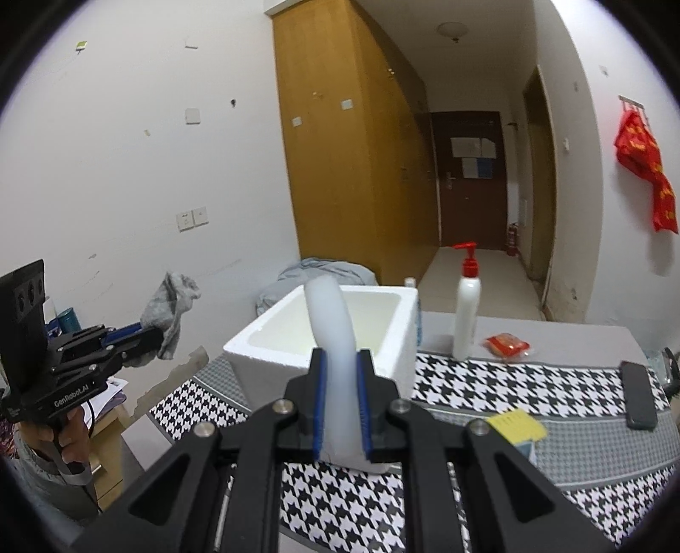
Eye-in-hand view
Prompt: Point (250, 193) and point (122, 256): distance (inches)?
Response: 31.8 inches

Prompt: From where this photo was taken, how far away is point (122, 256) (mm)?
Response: 776 millimeters

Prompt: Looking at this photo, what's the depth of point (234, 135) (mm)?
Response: 1173 millimeters

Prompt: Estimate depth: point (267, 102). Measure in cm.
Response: 131.6 centimeters

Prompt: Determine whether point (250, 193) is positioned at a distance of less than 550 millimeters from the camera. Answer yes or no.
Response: no

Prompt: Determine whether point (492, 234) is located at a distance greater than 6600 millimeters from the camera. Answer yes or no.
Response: no

